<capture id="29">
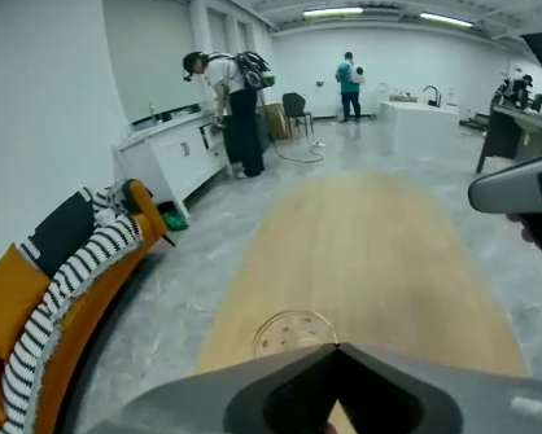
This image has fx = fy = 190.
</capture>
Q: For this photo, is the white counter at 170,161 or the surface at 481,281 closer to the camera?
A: The surface at 481,281.
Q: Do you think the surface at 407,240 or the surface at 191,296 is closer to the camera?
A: The surface at 407,240.
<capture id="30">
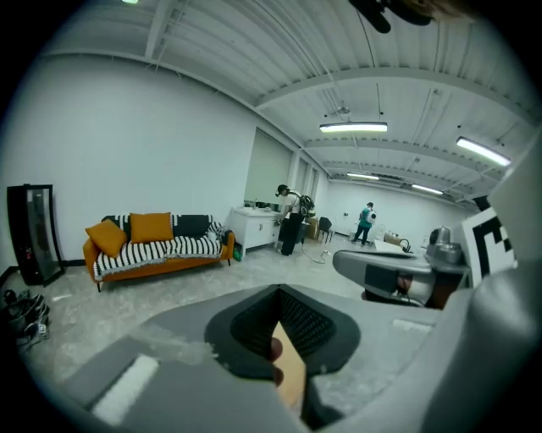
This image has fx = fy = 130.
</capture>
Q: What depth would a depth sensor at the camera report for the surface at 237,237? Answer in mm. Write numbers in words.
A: Two thousand one hundred forty-seven millimetres.
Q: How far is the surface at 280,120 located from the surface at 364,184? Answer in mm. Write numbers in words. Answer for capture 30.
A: Three thousand nine hundred nineteen millimetres.
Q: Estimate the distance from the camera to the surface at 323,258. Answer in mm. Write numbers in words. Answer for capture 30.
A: Two thousand six hundred eleven millimetres.
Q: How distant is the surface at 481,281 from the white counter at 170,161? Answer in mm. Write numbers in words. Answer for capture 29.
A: One thousand nine hundred twenty millimetres.
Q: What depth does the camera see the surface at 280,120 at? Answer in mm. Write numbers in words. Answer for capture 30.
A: Two thousand three hundred twenty-four millimetres.
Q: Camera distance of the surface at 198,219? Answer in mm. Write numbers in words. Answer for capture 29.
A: One thousand six hundred eighty-nine millimetres.
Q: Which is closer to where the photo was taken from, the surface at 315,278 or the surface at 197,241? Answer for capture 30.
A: The surface at 197,241.
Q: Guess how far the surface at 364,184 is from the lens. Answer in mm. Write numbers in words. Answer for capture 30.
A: Four thousand two hundred sixty-four millimetres.
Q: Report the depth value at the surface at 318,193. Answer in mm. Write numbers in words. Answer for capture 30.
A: Four thousand nine hundred twenty-three millimetres.
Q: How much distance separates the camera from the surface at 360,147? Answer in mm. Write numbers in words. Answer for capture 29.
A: Two thousand three hundred sixty-six millimetres.
